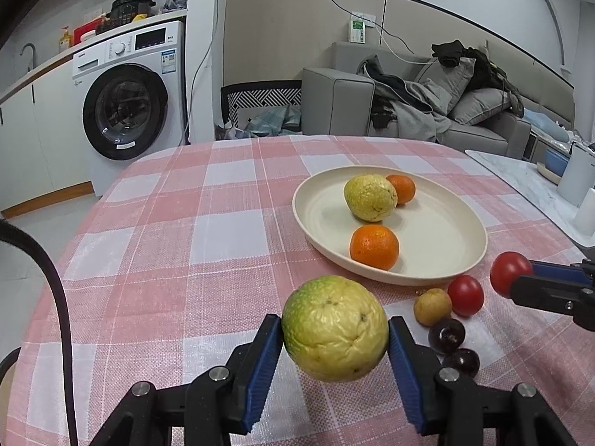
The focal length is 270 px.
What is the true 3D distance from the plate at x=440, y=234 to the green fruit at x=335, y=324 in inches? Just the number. 8.4
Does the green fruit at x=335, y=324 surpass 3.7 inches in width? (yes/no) No.
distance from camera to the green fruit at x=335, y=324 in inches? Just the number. 3.9
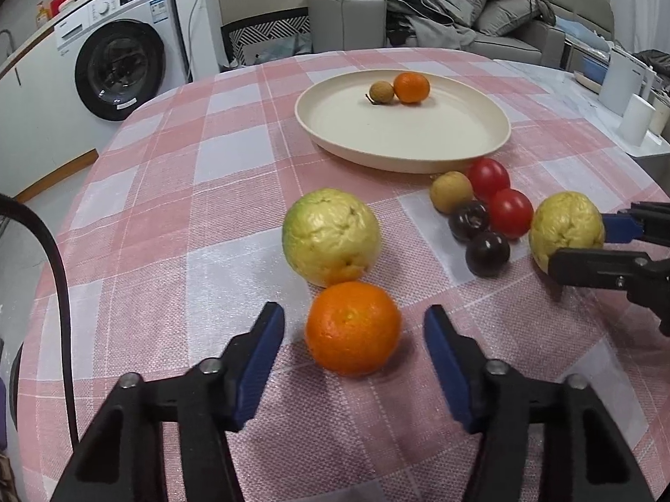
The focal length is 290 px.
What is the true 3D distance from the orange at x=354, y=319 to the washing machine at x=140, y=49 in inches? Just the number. 57.4
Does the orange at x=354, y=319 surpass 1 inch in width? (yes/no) Yes.
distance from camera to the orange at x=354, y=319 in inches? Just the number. 4.3
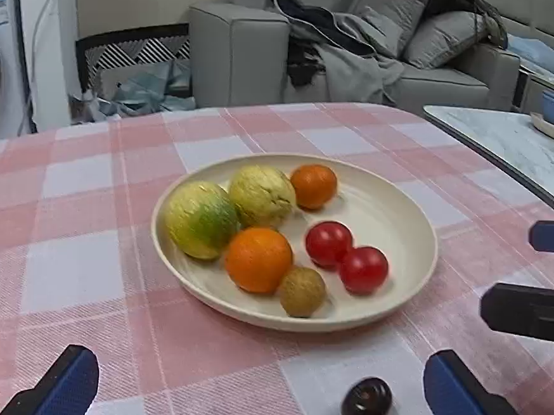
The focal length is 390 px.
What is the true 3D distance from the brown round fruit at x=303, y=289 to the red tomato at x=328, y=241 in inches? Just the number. 1.9
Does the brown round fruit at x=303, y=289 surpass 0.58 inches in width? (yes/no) Yes.
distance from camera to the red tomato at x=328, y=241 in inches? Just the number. 9.6
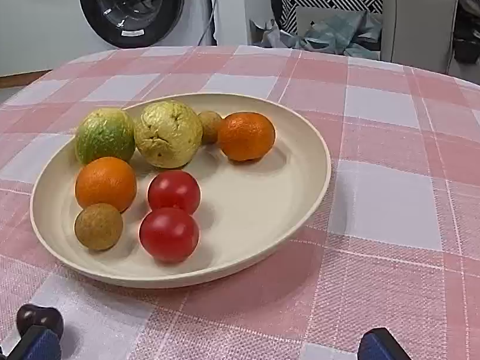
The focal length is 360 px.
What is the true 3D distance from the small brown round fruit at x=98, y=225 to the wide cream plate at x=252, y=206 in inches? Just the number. 3.7
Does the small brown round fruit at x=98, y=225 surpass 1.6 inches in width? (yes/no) No.
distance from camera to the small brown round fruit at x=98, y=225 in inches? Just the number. 7.6
